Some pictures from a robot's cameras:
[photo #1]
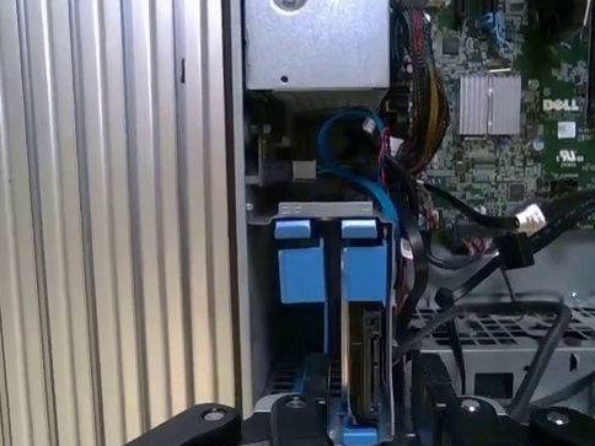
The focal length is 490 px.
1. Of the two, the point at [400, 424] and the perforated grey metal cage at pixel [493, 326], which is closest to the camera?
The point at [400, 424]
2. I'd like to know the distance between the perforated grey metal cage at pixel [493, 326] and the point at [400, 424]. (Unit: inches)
4.3 inches
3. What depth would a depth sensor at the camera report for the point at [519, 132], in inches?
13.4 inches
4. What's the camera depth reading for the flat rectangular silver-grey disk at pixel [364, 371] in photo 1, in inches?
9.4 inches
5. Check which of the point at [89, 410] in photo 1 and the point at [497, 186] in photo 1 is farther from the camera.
The point at [89, 410] in photo 1
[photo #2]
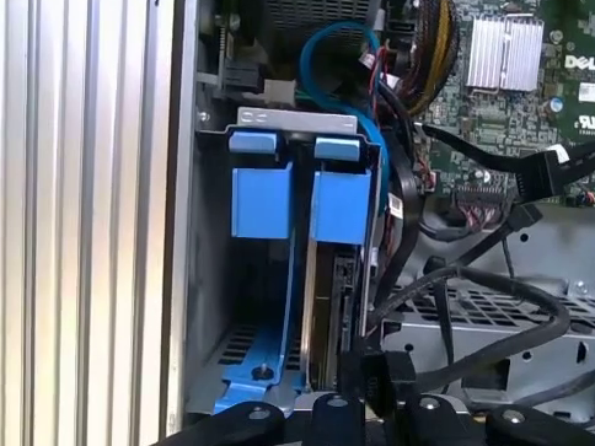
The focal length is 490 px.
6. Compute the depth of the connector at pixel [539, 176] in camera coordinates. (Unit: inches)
5.5 inches
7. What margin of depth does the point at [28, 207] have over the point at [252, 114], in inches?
6.8 inches
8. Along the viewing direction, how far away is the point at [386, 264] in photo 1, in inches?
9.0 inches
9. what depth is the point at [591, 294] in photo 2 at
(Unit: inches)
12.6 inches
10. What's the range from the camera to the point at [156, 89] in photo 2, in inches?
13.3 inches
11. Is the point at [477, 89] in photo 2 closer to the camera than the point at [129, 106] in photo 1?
Yes
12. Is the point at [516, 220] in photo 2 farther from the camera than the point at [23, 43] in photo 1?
No
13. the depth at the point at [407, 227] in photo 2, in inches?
8.4 inches
